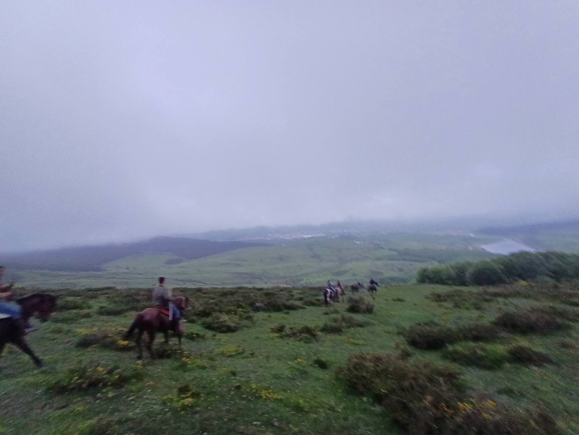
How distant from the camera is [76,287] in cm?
5412

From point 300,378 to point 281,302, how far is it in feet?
56.4

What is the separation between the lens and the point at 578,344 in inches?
551

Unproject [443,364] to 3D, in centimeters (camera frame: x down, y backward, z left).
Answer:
(631, -1245, -661)

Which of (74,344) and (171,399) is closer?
(171,399)

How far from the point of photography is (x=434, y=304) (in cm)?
2834

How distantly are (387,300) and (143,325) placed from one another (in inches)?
1078

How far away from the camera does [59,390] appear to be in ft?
28.0

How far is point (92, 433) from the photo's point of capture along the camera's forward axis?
6359 millimetres

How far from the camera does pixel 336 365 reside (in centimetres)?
1223

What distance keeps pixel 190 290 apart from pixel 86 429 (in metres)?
32.3

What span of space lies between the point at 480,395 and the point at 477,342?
770cm

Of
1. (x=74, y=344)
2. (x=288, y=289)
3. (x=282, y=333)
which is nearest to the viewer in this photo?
(x=74, y=344)

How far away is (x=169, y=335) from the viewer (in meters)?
15.4

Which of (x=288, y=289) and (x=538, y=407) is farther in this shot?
(x=288, y=289)

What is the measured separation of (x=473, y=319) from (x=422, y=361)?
11031 millimetres

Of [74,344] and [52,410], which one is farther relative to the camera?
[74,344]

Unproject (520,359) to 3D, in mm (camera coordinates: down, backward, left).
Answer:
(6066, -12352, -9855)

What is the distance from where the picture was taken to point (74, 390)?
8.53 m

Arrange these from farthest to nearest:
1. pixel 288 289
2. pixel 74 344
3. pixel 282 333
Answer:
pixel 288 289 → pixel 282 333 → pixel 74 344

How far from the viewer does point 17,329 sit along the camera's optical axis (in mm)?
9992

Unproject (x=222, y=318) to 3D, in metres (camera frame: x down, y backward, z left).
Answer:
(6.84, -19.56, 4.55)

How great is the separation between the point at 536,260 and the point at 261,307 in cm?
5095
